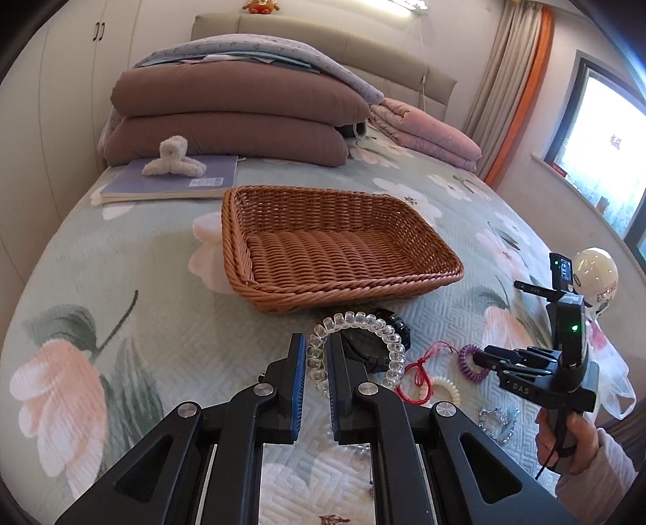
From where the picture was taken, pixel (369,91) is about 53.0 cm away.
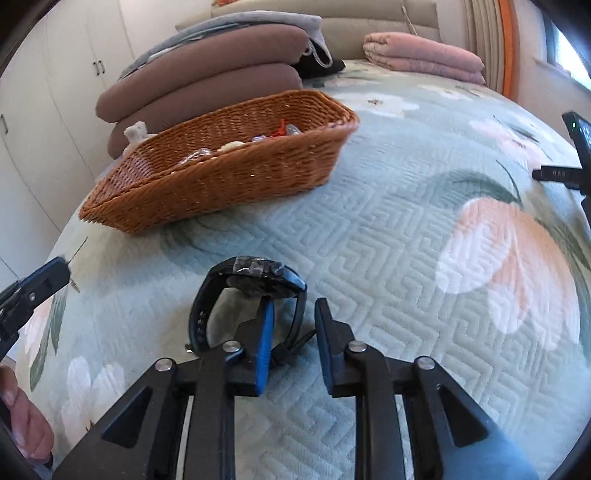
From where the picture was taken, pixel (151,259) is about 18.2 cm away.
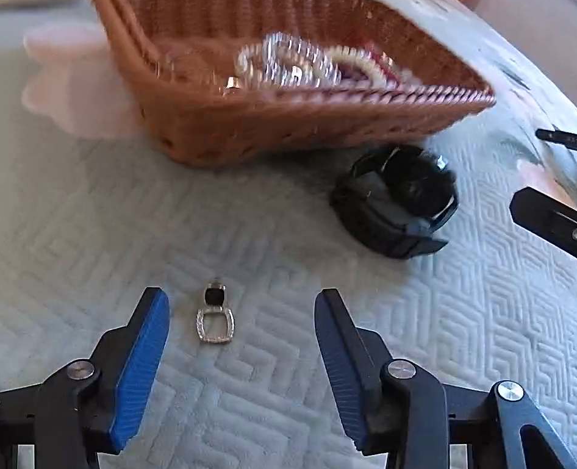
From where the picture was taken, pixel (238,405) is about 13.2 cm away.
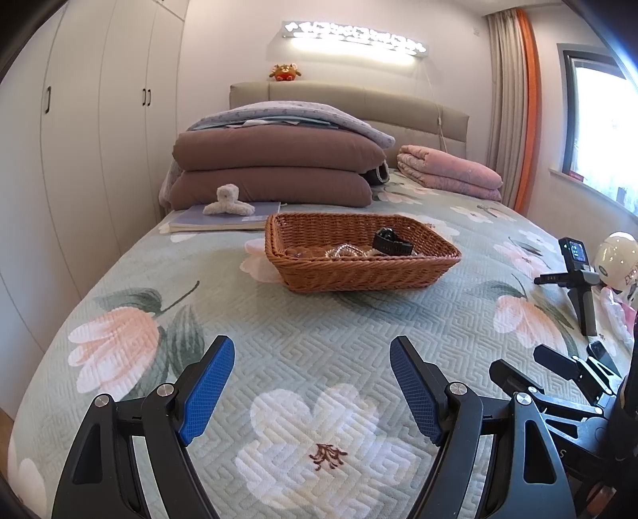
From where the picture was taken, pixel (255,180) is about 63.6 cm away.
